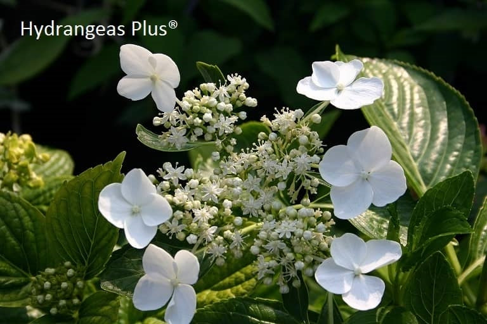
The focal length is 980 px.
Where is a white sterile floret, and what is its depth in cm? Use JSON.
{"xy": [362, 173], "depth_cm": 38.1}
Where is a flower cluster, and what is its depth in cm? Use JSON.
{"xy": [207, 115], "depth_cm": 40.0}
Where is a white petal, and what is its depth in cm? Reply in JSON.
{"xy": [359, 93], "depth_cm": 39.7}
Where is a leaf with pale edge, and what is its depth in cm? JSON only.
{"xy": [423, 123], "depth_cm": 51.1}
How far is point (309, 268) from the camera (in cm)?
38.4
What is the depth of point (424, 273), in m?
0.40
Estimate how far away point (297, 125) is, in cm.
39.9
